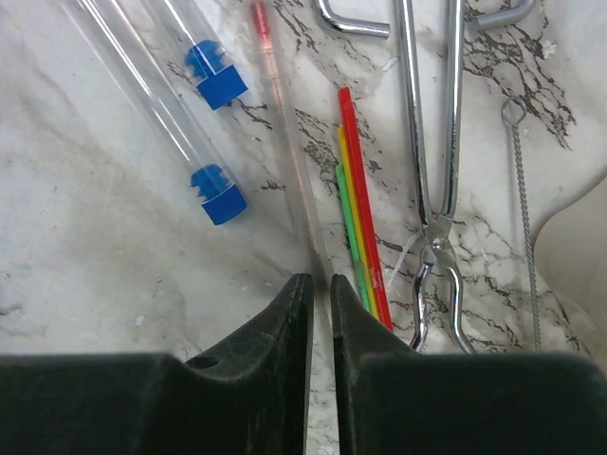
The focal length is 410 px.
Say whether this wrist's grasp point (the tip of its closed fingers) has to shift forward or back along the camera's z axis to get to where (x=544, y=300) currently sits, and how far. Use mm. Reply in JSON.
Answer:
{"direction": "forward", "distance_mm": 22}

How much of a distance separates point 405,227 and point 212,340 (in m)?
0.083

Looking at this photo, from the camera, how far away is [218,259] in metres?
0.146

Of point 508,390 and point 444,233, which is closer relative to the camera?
point 508,390

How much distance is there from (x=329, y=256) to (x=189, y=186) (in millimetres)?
54

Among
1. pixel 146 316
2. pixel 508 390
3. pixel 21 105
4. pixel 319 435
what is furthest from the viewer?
pixel 319 435

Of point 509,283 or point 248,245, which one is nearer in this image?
point 248,245

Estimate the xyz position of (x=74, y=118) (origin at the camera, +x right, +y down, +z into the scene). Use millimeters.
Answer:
(-68, -32, 127)

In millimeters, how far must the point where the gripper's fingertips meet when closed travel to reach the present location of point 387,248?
28

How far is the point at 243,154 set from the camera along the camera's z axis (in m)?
0.136

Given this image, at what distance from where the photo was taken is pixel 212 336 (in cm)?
15.5

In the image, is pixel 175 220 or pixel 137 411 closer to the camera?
pixel 137 411

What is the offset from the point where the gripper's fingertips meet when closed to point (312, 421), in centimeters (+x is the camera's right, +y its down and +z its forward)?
(-0.3, 6.2, 2.4)

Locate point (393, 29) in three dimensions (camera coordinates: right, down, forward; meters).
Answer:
(0.029, -0.064, 0.131)

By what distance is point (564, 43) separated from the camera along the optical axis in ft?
0.455

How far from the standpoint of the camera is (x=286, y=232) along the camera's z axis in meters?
0.146

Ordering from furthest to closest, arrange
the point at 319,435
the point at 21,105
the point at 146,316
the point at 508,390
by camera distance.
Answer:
the point at 319,435 → the point at 146,316 → the point at 21,105 → the point at 508,390

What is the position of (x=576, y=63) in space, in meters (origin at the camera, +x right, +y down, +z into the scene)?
(0.099, -0.060, 0.141)

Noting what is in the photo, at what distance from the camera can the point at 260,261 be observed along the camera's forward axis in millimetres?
148

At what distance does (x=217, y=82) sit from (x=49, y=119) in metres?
0.051

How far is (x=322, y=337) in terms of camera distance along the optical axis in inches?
6.37

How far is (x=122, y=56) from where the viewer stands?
0.123m

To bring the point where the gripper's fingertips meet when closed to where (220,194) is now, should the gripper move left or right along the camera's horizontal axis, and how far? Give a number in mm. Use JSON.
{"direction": "left", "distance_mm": 32}

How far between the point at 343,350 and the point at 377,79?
0.093 m

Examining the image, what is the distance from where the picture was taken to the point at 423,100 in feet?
0.454

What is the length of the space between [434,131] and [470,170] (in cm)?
2.1

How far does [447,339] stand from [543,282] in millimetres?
49
